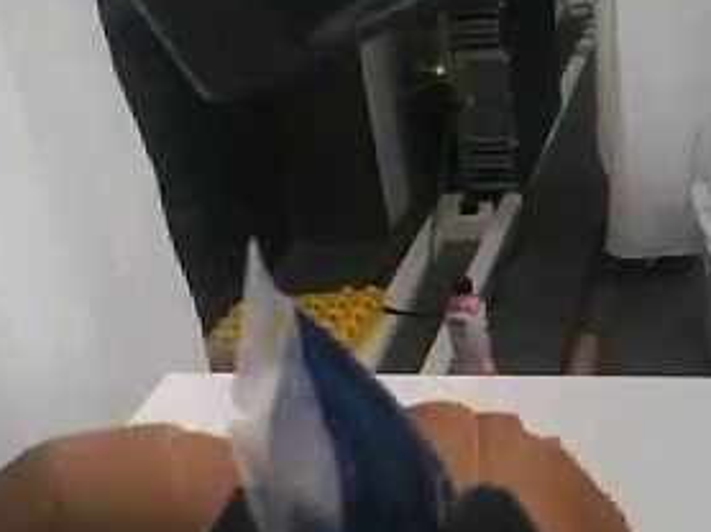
In terms of depth, which comes first from the camera: the surface at (650, 482) or the surface at (75, 147)?
(a) the surface at (75, 147)
(b) the surface at (650, 482)
b
In terms of depth, which comes first from the camera: the surface at (200, 402) or the surface at (630, 19)?
(a) the surface at (630, 19)
(b) the surface at (200, 402)
b
In terms of depth, which comes first from the camera: the surface at (638, 443) or the surface at (661, 326)?
(a) the surface at (661, 326)
(b) the surface at (638, 443)
b
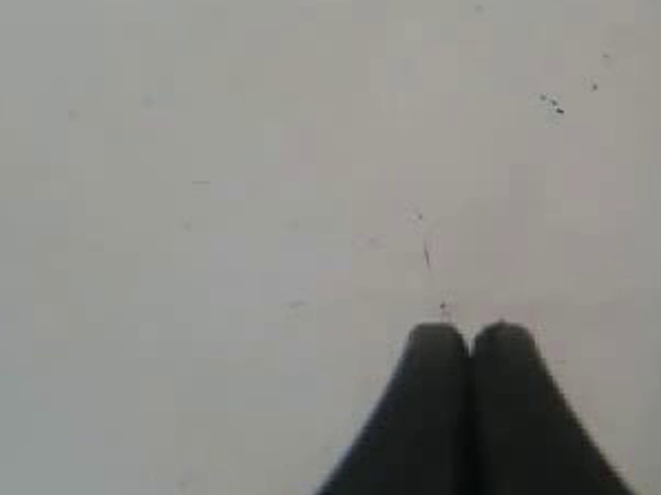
In terms of depth, which comes first from the camera: the surface at (626, 279) or the surface at (284, 49)?
(a) the surface at (626, 279)
(b) the surface at (284, 49)
a
In terms of depth, which comes first from the camera: the surface at (3, 233) or the surface at (23, 3)?
(a) the surface at (23, 3)
(b) the surface at (3, 233)
b
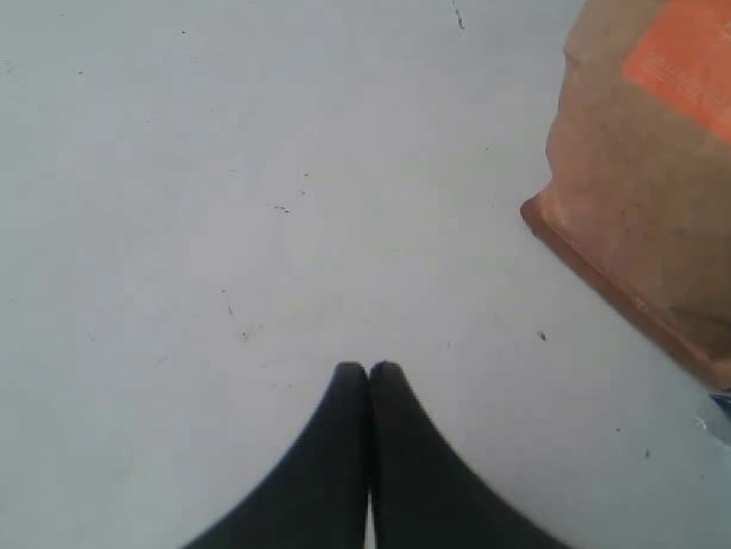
In terms of depth, which comes first from the camera: the surface at (126, 516) or the surface at (16, 313)?
(a) the surface at (16, 313)
(b) the surface at (126, 516)
b
In terms of depth, which comes first from the camera: the orange label at (695, 66) or the surface at (336, 447)?
(a) the surface at (336, 447)
(b) the orange label at (695, 66)
a
